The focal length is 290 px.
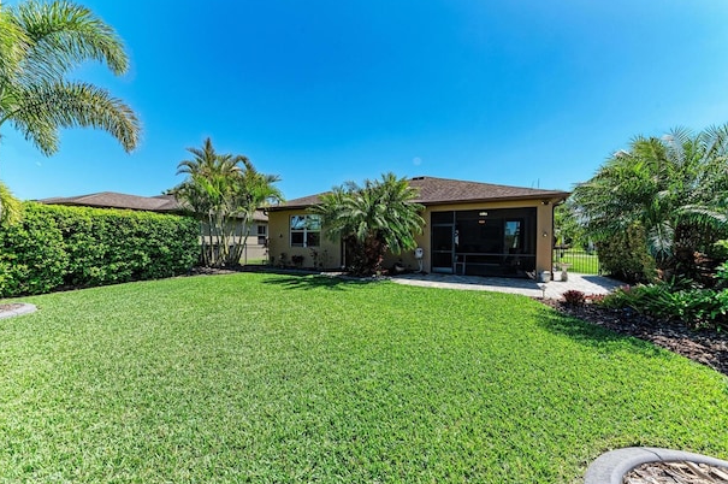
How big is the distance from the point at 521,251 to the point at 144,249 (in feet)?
52.4

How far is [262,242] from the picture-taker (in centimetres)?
2466

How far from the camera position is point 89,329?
215 inches

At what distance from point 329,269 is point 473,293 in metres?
8.39

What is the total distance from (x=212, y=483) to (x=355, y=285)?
814 centimetres

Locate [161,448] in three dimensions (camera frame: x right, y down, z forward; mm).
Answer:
(-1659, 1700, 2449)

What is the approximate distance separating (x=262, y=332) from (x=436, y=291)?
18.2ft

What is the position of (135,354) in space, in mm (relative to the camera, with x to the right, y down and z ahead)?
(-3341, 1650, 4367)

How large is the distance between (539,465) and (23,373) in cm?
579

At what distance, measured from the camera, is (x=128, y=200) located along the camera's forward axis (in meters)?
22.9

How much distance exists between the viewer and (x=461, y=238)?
1443 centimetres

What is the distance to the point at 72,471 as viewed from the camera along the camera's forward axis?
223 cm

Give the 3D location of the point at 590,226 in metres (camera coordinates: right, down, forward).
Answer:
(5.84, -0.39, 7.33)

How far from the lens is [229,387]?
343 cm

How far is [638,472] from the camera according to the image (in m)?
2.12

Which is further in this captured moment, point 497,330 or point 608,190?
point 608,190

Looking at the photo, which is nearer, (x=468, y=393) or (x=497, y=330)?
(x=468, y=393)

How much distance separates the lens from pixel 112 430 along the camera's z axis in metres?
2.68

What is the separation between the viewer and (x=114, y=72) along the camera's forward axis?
7.27m

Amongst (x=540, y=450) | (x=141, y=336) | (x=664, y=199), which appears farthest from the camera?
(x=664, y=199)

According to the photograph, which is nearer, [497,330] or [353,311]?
[497,330]

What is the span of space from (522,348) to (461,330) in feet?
3.67

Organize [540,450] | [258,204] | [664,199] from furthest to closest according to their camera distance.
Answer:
[258,204], [664,199], [540,450]
